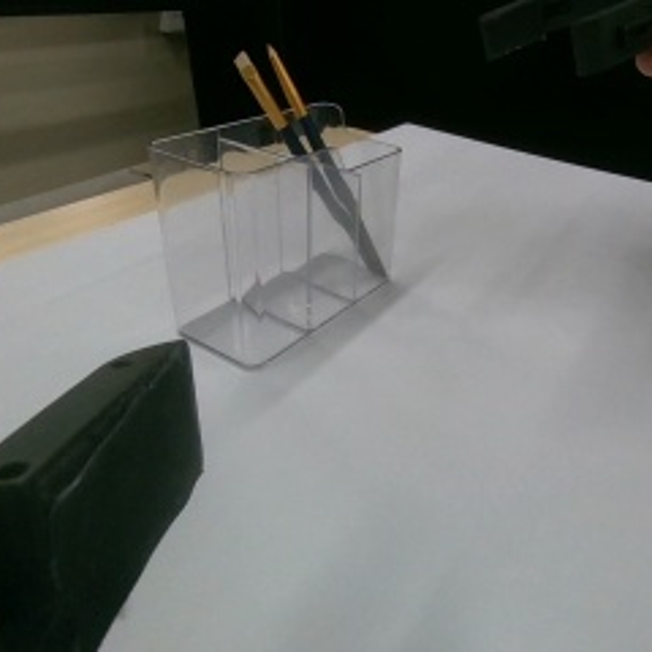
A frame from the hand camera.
Looking at the organizer at (x=278, y=221), how wide is it?
a: 6.5 cm
b: 3.2 cm
c: 13.1 cm
c
